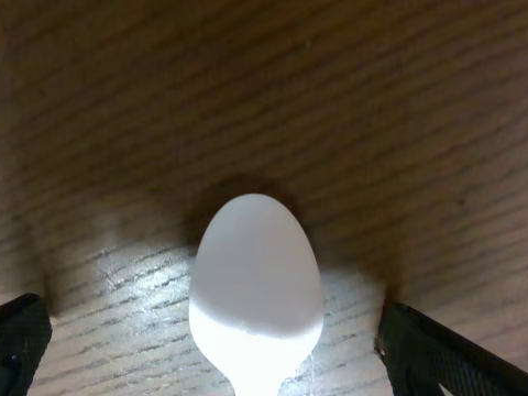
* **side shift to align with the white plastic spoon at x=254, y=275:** 1.1 centimeters to the right
